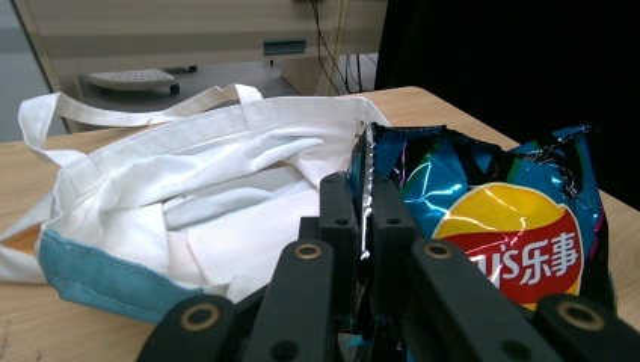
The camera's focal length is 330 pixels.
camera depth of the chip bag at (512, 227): 12 centimetres
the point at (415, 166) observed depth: 12 centimetres
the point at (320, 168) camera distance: 37 centimetres
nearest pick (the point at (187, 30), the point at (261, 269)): The point at (261, 269)
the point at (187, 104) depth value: 47 centimetres
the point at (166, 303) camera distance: 16 centimetres
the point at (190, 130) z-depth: 34 centimetres
